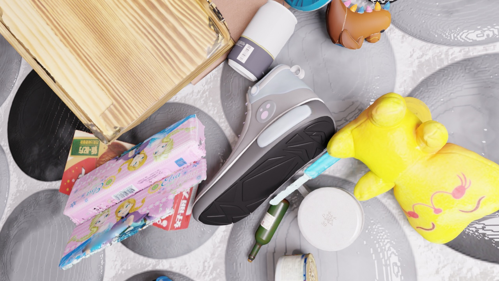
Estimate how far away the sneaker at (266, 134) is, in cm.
53.7
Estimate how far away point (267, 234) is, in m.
0.51
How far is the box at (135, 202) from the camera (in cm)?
49.0
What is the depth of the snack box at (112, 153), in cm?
60.2
